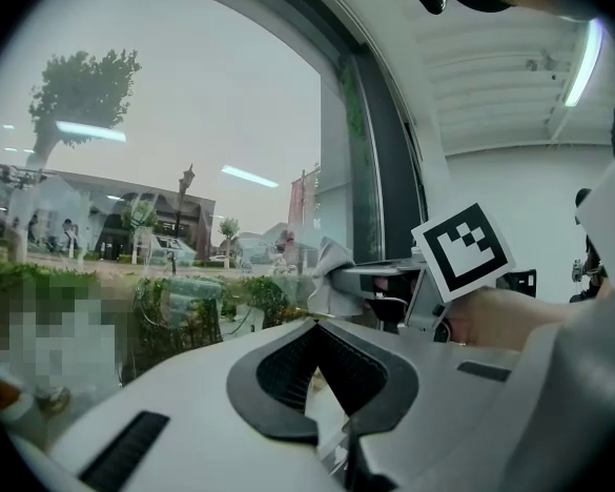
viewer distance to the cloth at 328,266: 18.2 centimetres
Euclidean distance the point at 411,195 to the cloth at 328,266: 45.4 centimetres
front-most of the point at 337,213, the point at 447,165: The point at 337,213
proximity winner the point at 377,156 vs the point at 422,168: The point at 377,156
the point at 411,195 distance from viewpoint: 44.8 centimetres
